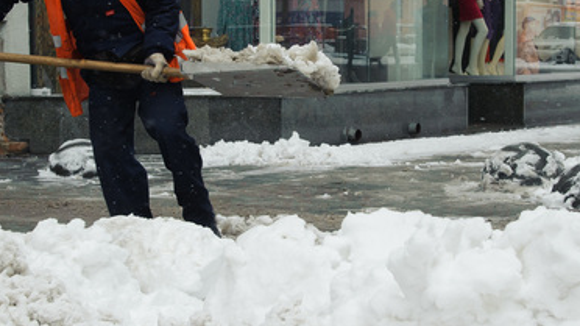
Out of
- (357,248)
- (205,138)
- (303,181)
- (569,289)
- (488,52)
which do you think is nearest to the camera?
(569,289)

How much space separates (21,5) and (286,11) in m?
2.69

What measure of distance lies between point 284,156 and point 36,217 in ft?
11.4

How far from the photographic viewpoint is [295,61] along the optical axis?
18.9 ft

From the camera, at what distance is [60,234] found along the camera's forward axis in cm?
442

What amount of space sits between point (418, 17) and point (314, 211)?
6.65 meters

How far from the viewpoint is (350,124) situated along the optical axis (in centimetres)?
1169

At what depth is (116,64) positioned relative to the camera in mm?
5342

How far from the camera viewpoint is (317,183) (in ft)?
28.5

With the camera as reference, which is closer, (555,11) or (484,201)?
(484,201)

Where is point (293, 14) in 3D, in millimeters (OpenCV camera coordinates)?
(41, -1529, 11772)

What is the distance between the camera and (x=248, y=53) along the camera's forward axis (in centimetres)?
604

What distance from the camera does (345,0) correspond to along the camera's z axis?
12.3m

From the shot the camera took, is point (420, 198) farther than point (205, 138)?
No

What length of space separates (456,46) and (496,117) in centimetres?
109

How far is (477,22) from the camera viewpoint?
1540 cm

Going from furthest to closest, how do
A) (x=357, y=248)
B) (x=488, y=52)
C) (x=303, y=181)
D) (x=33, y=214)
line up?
1. (x=488, y=52)
2. (x=303, y=181)
3. (x=33, y=214)
4. (x=357, y=248)

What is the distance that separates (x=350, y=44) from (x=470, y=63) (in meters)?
3.51

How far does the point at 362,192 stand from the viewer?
8.20 m

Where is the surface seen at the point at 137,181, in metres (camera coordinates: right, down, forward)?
(-0.75, 0.09, 5.59)

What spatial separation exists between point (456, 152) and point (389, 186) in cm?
269

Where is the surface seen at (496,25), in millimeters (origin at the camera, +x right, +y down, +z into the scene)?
(2760, -1839, 15425)

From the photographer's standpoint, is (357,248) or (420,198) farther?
(420,198)
